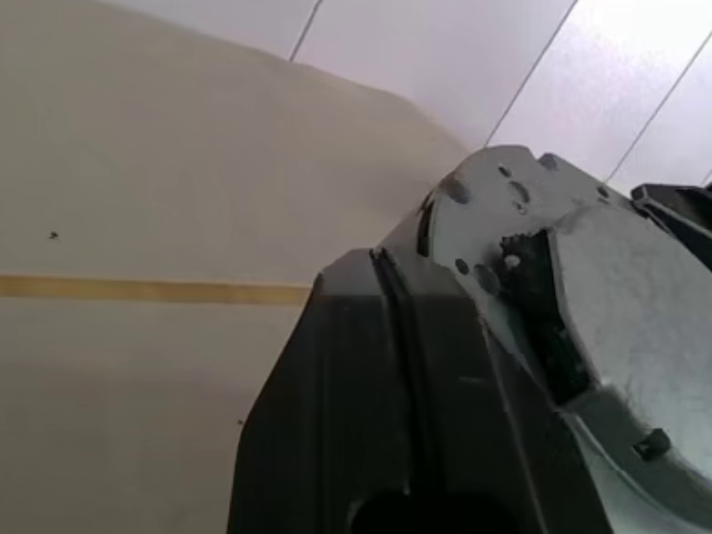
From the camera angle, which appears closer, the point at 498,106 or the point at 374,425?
the point at 374,425

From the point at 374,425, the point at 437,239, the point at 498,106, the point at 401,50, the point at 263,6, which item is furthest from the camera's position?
the point at 498,106

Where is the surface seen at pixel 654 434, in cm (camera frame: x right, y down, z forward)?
(3.8, 2.2, 9.7)

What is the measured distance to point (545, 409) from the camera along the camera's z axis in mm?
70

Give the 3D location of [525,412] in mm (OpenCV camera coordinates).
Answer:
(16, 13, 69)

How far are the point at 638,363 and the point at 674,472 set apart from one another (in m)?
0.014

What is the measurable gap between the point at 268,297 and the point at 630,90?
942 mm

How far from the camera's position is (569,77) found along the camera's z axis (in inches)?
38.97

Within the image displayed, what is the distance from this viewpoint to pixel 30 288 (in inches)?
9.14

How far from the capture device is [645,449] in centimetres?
9.7

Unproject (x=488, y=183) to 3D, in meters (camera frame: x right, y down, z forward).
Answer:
(0.022, -0.014, 0.121)

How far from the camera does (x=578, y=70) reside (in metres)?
0.991

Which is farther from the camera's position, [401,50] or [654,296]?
[401,50]

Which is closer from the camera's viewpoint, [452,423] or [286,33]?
[452,423]

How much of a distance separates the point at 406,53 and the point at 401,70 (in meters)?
0.020

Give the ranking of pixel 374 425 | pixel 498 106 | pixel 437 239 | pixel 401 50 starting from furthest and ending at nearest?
pixel 498 106, pixel 401 50, pixel 437 239, pixel 374 425

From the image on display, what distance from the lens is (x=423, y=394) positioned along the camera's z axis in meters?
0.067

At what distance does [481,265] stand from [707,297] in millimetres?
47

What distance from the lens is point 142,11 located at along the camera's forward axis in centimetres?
61.2

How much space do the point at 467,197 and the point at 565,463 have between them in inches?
2.18

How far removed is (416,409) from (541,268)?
4.6 cm

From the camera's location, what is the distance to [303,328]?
78 millimetres

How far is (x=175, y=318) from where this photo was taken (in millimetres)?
260
